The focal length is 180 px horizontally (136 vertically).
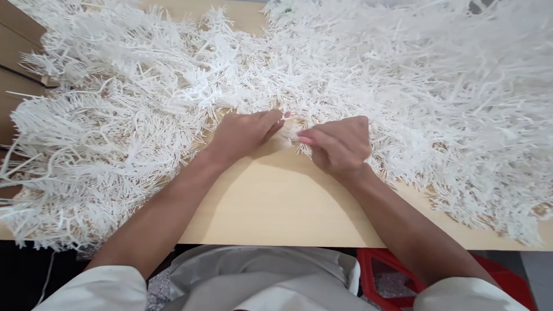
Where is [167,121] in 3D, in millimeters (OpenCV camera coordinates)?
(-175, -73, 273)

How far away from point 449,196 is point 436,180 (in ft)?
0.130

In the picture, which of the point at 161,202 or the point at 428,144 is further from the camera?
the point at 428,144

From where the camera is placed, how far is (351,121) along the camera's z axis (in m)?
0.202

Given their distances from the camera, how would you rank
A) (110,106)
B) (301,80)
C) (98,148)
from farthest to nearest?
(301,80), (110,106), (98,148)

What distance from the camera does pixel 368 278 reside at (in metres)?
0.921

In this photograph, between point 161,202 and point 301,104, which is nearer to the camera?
point 161,202

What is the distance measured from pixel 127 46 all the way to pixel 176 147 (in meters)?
0.186

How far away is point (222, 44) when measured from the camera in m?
0.296

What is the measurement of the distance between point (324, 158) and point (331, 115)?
139mm

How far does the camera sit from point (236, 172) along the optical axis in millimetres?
288

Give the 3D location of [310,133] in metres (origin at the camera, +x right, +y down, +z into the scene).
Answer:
(0.036, -0.031, 0.206)

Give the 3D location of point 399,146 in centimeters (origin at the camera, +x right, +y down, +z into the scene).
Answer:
(19.7, -2.0, 32.9)

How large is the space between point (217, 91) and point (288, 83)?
128 mm

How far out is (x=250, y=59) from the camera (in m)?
0.326

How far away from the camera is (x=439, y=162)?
343 millimetres

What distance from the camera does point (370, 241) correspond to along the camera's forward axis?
0.312 metres

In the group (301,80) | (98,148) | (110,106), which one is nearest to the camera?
(98,148)

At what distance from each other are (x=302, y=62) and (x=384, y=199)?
1.023 ft

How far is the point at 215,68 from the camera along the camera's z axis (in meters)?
0.285

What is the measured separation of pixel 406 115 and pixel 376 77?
3.85 inches

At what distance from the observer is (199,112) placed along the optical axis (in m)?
0.287

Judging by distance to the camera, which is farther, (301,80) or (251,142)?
(301,80)
